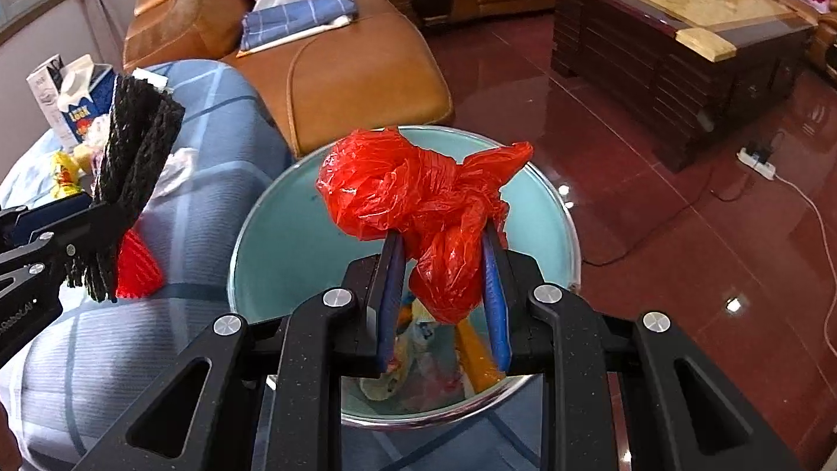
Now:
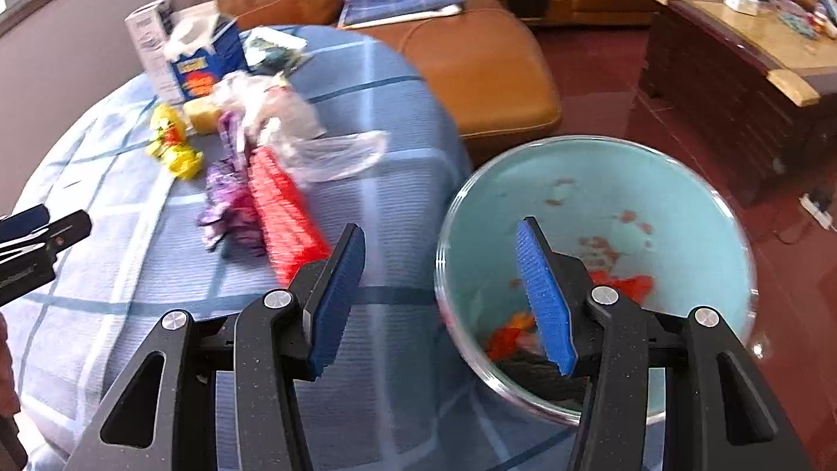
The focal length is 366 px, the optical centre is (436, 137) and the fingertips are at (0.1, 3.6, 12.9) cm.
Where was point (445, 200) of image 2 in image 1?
[244, 206]
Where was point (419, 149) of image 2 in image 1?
[228, 163]
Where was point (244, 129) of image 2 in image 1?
[100, 165]
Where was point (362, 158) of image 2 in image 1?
[176, 176]
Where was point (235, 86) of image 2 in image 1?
[101, 128]
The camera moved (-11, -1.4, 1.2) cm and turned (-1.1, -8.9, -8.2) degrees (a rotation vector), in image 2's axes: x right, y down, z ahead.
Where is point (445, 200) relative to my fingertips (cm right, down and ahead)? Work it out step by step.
In image 1: (244, 206)
Lens distortion: too large to triangulate
Depth ≈ 23.8 cm
Right of the camera = (x − centre x) × depth / focal length = (445 − 436) × 23.8 / 366 = 0.6 cm
Down from the camera = (y − centre y) × depth / focal length = (200 − 137) × 23.8 / 366 = 4.1 cm
Offset = (right, down, depth) − fingertips = (0.6, 4.1, 23.8) − (0.1, 3.6, 12.9) = (0.5, 0.5, 10.9) cm
Between the fingers? no
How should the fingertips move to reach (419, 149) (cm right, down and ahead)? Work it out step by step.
In image 1: (228, 163)
Lens distortion: too large to triangulate
Depth ≈ 25.9 cm
Right of the camera = (x − centre x) × depth / focal length = (419 − 436) × 25.9 / 366 = -1.2 cm
Down from the camera = (y − centre y) × depth / focal length = (149 − 137) × 25.9 / 366 = 0.8 cm
Offset = (right, down, depth) − fingertips = (-1.2, 0.8, 25.9) − (0.1, 3.6, 12.9) = (-1.3, -2.8, 13.0) cm
Between the fingers? no
